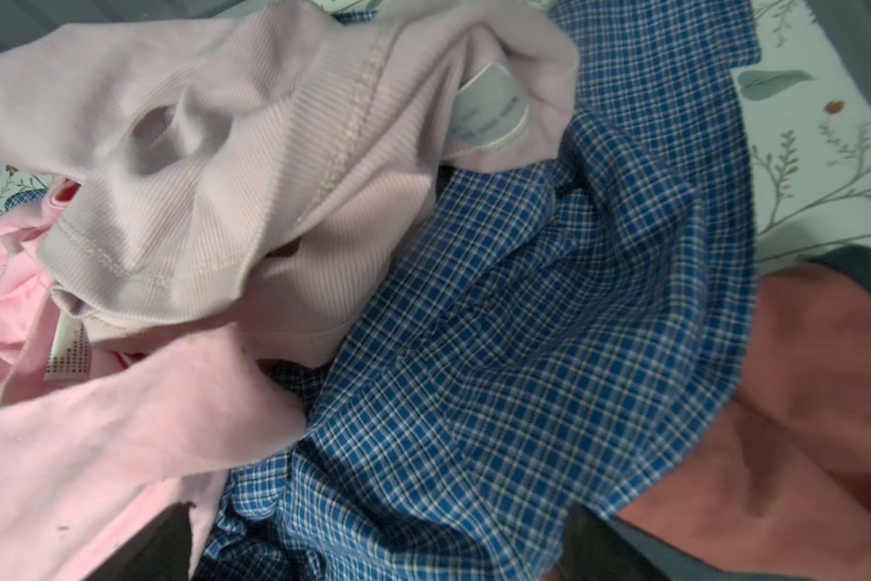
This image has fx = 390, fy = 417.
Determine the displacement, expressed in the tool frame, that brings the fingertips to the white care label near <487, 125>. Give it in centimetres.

3.9 right, 8.0 up and 8.5 forward

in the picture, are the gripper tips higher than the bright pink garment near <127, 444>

no

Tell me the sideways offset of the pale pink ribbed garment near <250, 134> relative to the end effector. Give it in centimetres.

3.4 left

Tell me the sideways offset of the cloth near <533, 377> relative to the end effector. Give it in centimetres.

5.6 right

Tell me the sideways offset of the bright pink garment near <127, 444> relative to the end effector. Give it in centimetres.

6.8 left

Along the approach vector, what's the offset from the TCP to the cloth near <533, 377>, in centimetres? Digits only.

5.1

